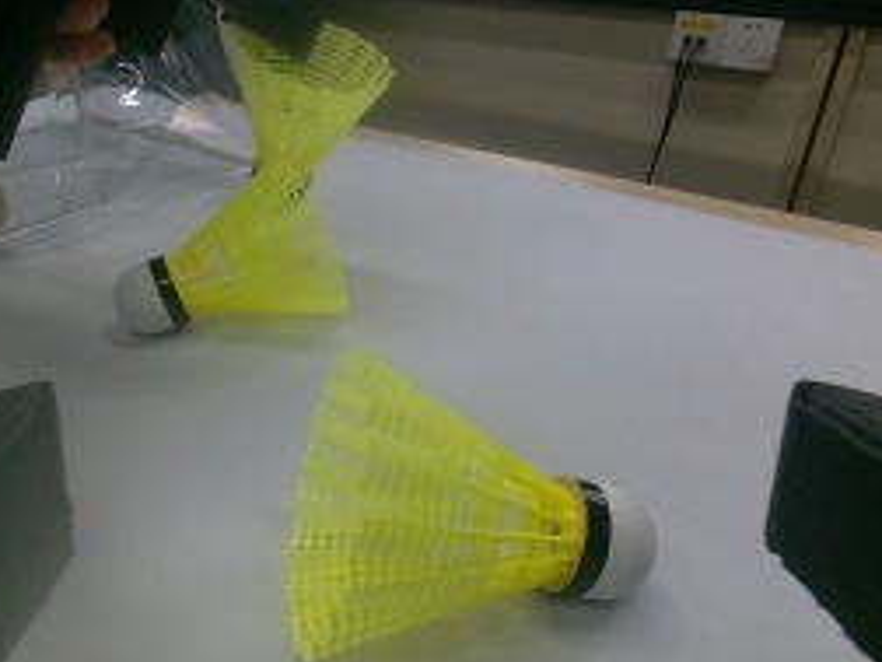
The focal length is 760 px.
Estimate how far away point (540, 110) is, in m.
1.570
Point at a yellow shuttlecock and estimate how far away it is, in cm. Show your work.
Location: (309, 96)
Opposite edges: (245, 99), (381, 93)
Apparent size = sqrt((381 - 245)^2 + (99 - 93)^2) = 136 px
Actual size: about 5.5 cm
Distance from the camera = focal length * actual size / apparent size = 760 * 5.5 / 136 = 30.7 cm
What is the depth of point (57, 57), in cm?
27.2
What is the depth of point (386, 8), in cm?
168.3
